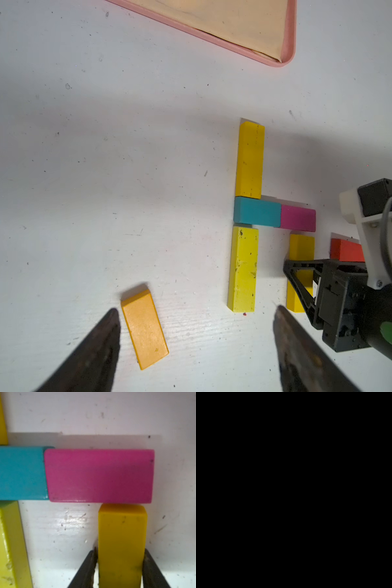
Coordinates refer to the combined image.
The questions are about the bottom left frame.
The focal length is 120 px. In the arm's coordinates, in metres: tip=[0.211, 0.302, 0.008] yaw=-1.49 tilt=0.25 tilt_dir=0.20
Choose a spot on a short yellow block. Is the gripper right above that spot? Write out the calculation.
Short yellow block: pixel (121, 529)
Spot straight below the gripper: (116, 556)
Error right in the image ≈ 0.003 m
Error up in the image ≈ 0.031 m
Image right, in the arm's axes = (cos(yaw), sin(yaw)) = (cos(-1.49), sin(-1.49)) = (0.081, -0.997)
Image up, in the arm's axes = (-sin(yaw), cos(yaw)) = (0.997, 0.081)
Move = error right × image right + error up × image up = 0.003 × (0.081, -0.997) + 0.031 × (0.997, 0.081) = (0.031, 0.000) m
New position = tip + move = (0.211, 0.302) + (0.031, 0.000) = (0.242, 0.302) m
Distance to move = √(0.031² + 0.000²) = 0.031 m
Lined up (within 0.02 m)? 0.031 ≥ 0.02, so no
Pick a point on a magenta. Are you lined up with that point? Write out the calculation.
Magenta: pixel (99, 475)
Spot straight below the gripper: (116, 556)
Error right in the image ≈ -0.009 m
Error up in the image ≈ 0.061 m
Image right, in the arm's axes = (cos(yaw), sin(yaw)) = (cos(-1.49), sin(-1.49)) = (0.081, -0.997)
Image up, in the arm's axes = (-sin(yaw), cos(yaw)) = (0.997, 0.081)
Move = error right × image right + error up × image up = -0.009 × (0.081, -0.997) + 0.061 × (0.997, 0.081) = (0.060, 0.014) m
New position = tip + move = (0.211, 0.302) + (0.060, 0.014) = (0.271, 0.316) m
Distance to move = √(0.060² + 0.014²) = 0.062 m
Lined up (within 0.02 m)? 0.062 ≥ 0.02, so no
